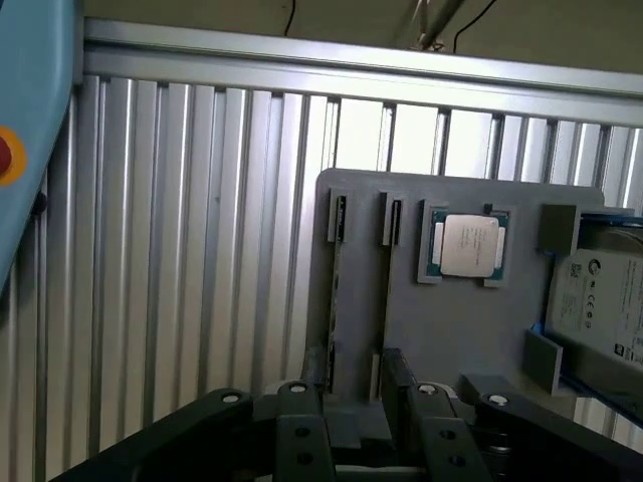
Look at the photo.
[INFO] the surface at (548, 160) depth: 288 millimetres
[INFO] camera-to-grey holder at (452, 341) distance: 290 millimetres
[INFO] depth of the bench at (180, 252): 288 millimetres
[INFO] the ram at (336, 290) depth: 276 millimetres
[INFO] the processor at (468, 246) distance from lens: 270 millimetres
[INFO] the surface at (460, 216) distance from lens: 267 millimetres
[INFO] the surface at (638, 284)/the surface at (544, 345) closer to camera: the surface at (638, 284)
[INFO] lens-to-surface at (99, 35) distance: 268 millimetres
